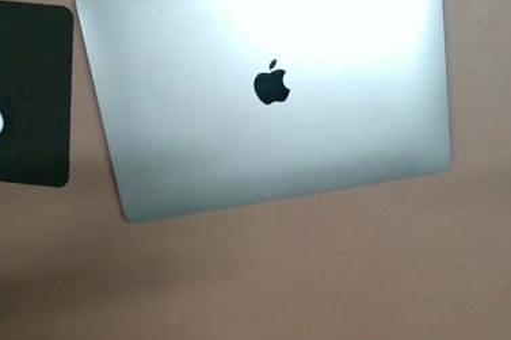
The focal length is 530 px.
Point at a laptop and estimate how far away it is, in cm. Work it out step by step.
Location: (273, 75)
Edge pixels: (101, 110), (444, 43)
Apparent size = sqrt((444 - 101)^2 + (110 - 43)^2) = 349 px
Physical size: about 30.2 cm
Depth = focal length * physical size / apparent size = 530 * 30.2 / 349 = 45.9 cm
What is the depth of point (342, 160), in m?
0.477
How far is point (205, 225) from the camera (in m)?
0.503
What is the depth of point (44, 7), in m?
0.452
